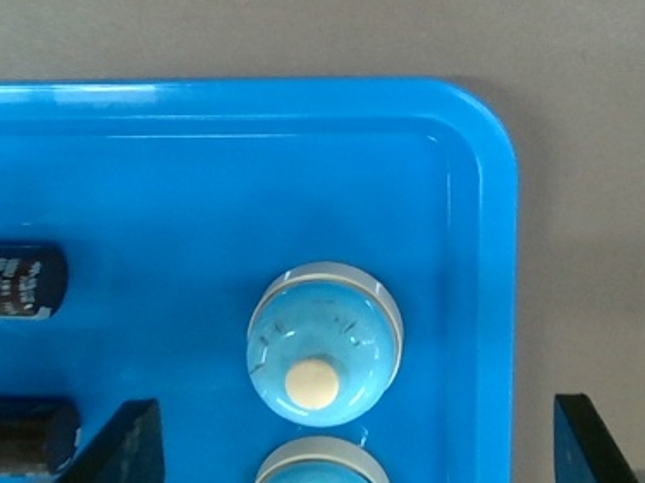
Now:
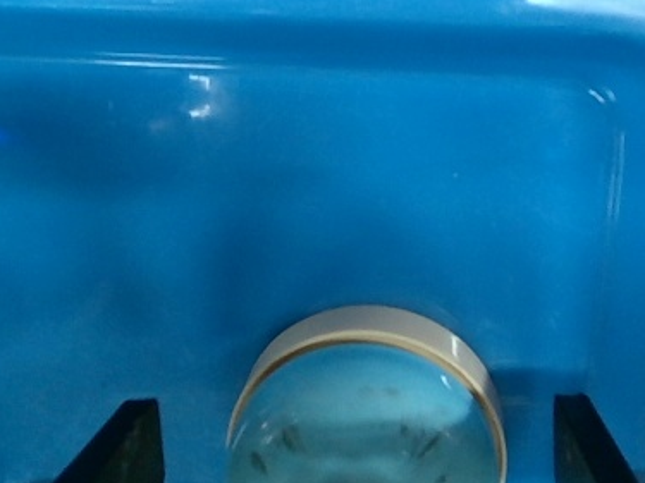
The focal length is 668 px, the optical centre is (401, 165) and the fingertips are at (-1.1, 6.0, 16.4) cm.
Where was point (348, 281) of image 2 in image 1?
[308, 248]
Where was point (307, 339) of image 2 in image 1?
[287, 280]
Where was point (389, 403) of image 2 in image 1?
[328, 307]
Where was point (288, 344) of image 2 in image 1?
[277, 284]
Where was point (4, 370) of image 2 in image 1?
[118, 311]
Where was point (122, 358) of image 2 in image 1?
[185, 300]
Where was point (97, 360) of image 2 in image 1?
[171, 302]
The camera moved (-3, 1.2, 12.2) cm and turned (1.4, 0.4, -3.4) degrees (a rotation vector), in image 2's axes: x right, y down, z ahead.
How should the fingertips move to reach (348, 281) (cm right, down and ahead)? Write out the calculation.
Match in image 1: (308, 248)
Lens distortion: small
Without the rotation = (308, 248) rotated by (-1.4, -0.4, 3.4) degrees = (298, 259)
Parallax in x = 298 - 348 = -50 px
Pixels from centre = 298 - 401 = -103 px
Depth = (focal length · move right - pixels from centre · move ahead) / parallax = (668 · (-3) - (-103) · 12.2) / (-50) = (-2004 - (-1256.6)) / (-50) = -747.4 / (-50) = 14.9 cm
Right of the camera = (x - centre x) · depth / focal length = (348 - 401) · 14.9 / 668 = -1.2 cm
Down from the camera = (y - centre y) · depth / focal length = (281 - 165) · 14.9 / 668 = 2.6 cm
Offset = (right, down, depth) - fingertips = (-1.2, 2.6, 14.9) - (-1.1, 6.0, 16.4) = (-0.1, -3.4, -1.5) cm
Is that point where the fingertips would close? no
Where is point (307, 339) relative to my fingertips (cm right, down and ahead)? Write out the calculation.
Match in image 1: (287, 280)
Lens distortion: small
Without the rotation = (287, 280) rotated by (-1.4, -0.4, 3.4) degrees = (275, 290)
Parallax in y = 290 - 339 = -49 px
Pixels from centre = 290 - 165 = 125 px
Depth = (focal length · move down - pixels from centre · move ahead) / parallax = (668 · 1.2 - 125 · 12.2) / (-49) = (801.6 - 1525) / (-49) = -723.4 / (-49) = 14.8 cm
Right of the camera = (x - centre x) · depth / focal length = (307 - 401) · 14.8 / 668 = -2.1 cm
Down from the camera = (y - centre y) · depth / focal length = (339 - 165) · 14.8 / 668 = 3.9 cm
Offset = (right, down, depth) - fingertips = (-2.1, 3.9, 14.8) - (-1.1, 6.0, 16.4) = (-1.0, -2.1, -1.6) cm
Is that point where the fingertips would close? no
